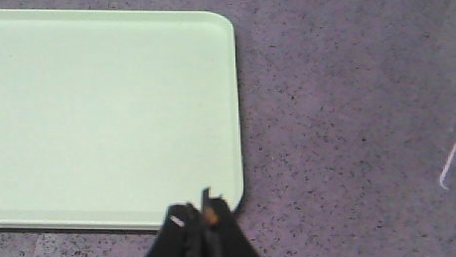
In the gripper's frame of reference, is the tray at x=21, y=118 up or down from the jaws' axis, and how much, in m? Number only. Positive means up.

-0.081

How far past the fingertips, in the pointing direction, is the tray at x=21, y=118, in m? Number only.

0.279

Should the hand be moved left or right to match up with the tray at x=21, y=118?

left

